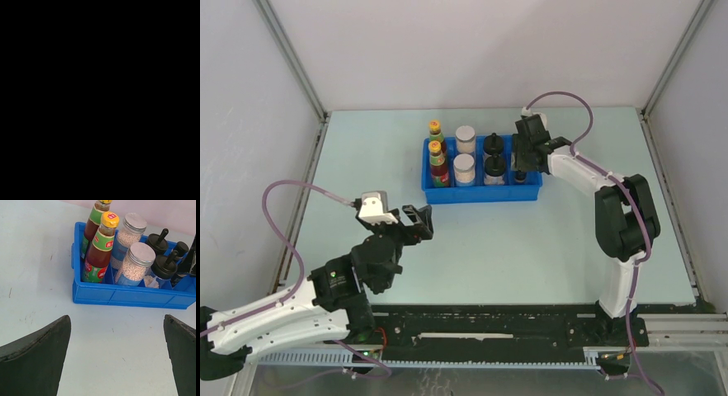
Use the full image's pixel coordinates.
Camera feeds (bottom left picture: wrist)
<question>Horizontal alignment with the blue tray at <136, 298> requires moving which way, left or right?</question>
<answer>right</answer>
<question>Tool tip moves 30 cm along its heading. Still short of the blue tray at <136, 298> afterwards? (yes/no)</question>
<answer>no</answer>
